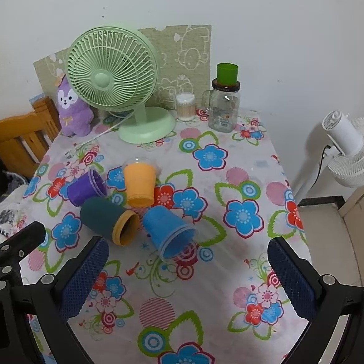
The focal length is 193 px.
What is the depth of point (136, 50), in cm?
28.6
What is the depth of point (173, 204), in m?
0.385
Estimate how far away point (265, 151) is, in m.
0.473
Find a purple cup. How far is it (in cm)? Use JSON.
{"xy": [86, 189], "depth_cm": 34.8}
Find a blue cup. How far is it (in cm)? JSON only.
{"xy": [169, 230], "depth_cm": 27.5}
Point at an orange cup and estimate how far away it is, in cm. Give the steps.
Location: (139, 184)
Endpoints: (139, 162), (141, 208)
Size in the image = √((141 − 139)² + (208 − 162)²) = 46 px
Real size ≈ 9.0 cm
Distance from the camera = focal length × real size / size in the image = 193 × 9.0 / 46 = 37.8 cm
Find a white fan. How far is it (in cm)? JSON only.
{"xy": [351, 151], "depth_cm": 48.4}
